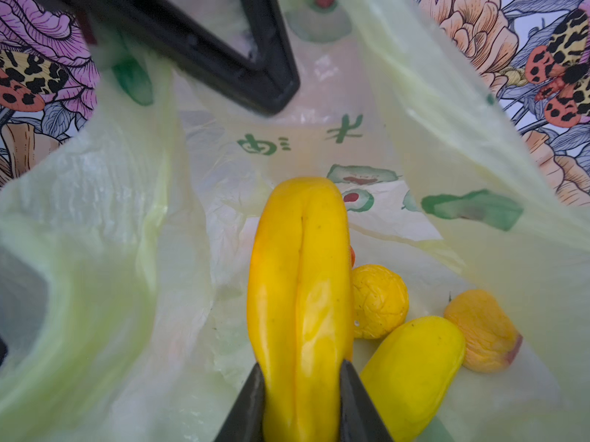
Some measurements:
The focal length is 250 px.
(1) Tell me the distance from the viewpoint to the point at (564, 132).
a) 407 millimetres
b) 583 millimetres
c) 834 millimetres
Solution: a)
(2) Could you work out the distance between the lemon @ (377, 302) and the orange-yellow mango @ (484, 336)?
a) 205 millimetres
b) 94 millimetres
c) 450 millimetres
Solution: b)
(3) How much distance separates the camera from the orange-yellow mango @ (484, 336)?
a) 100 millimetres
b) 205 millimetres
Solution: b)
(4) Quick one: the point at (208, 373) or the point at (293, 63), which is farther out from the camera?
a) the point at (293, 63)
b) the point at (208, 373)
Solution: b)
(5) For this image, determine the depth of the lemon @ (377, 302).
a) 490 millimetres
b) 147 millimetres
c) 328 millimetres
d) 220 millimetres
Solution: d)
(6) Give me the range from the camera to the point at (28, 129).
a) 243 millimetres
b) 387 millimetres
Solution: b)
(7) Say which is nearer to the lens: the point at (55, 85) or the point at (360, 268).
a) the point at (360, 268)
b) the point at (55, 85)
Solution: a)
